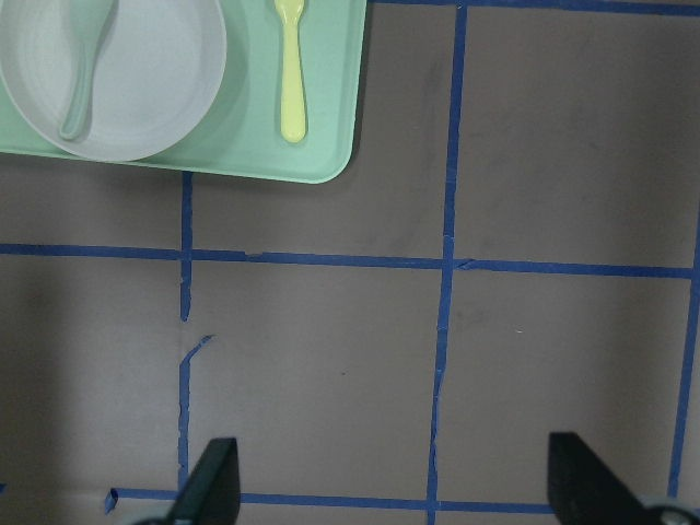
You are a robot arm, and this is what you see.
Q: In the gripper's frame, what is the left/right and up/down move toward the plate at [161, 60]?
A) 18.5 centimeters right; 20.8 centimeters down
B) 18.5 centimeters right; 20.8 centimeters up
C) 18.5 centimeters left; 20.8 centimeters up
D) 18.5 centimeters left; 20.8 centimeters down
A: C
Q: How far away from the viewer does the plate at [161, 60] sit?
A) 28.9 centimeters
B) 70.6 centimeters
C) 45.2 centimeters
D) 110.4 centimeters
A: C
